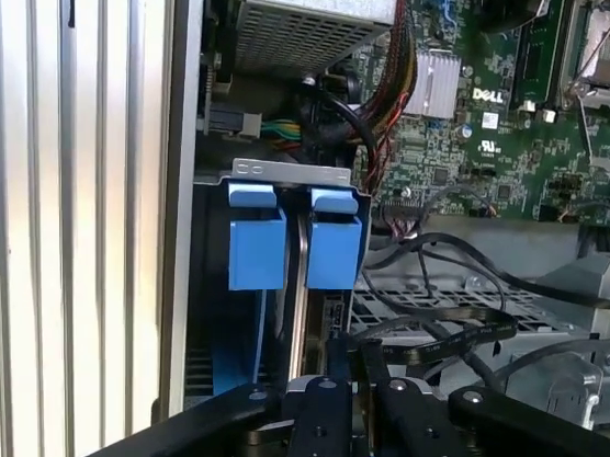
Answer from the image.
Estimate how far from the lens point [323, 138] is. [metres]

0.247 m

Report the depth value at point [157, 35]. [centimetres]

28.5 cm

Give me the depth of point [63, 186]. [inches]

11.2 in

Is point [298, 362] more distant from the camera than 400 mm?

no

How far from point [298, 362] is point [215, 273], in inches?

5.6 in

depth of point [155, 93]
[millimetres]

290 mm

